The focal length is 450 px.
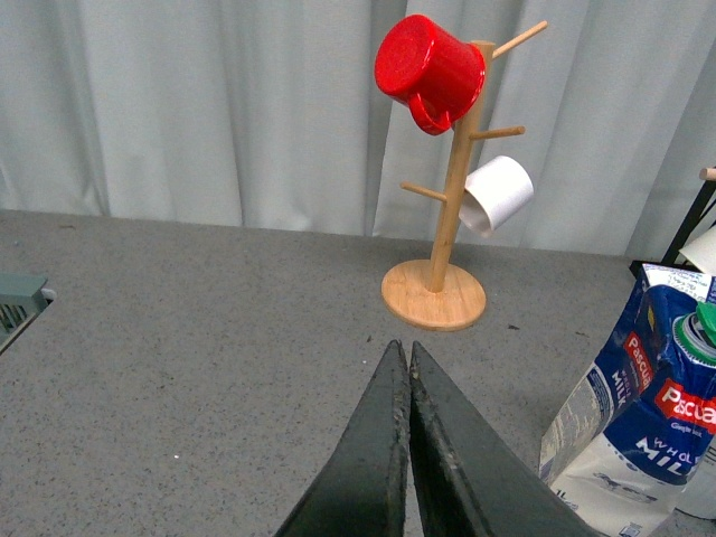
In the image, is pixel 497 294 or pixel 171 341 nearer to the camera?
pixel 171 341

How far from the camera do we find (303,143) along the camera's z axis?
60.3 centimetres

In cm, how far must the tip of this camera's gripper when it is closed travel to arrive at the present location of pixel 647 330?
23.4

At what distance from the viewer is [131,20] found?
0.52 metres

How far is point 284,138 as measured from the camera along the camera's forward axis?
600 mm

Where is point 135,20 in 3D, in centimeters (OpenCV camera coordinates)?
(-26.2, -30.1, 52.3)

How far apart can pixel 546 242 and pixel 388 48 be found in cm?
42.7

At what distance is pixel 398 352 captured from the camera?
0.311 ft

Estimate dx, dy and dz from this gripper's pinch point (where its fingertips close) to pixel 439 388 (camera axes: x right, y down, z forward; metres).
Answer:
(0.005, 0.002, -0.020)

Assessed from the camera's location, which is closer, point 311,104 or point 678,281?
point 678,281

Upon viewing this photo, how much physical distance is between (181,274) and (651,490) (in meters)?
0.52

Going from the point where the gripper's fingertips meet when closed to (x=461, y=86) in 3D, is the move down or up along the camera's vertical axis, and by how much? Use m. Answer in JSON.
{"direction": "up", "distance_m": 0.176}

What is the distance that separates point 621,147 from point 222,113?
1.729ft

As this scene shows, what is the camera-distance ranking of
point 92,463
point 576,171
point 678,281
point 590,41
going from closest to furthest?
point 678,281, point 92,463, point 590,41, point 576,171

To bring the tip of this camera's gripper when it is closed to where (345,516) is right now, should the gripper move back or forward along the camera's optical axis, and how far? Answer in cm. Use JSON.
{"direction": "back", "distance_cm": 4.6}

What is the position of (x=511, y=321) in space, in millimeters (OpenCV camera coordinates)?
(186, 56, 538)

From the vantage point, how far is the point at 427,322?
1.674 ft

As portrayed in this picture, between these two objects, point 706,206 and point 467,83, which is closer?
point 467,83

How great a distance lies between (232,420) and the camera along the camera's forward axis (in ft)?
1.31

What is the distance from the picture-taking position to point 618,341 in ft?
1.00

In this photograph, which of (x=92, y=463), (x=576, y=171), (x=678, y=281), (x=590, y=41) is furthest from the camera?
(x=576, y=171)

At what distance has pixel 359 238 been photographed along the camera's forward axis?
671 mm

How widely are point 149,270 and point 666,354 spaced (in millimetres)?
552

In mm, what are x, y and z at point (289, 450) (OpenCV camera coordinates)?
(-58, 148, 378)

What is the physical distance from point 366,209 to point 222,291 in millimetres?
241

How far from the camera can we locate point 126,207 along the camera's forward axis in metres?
0.67

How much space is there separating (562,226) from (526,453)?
1.267 feet
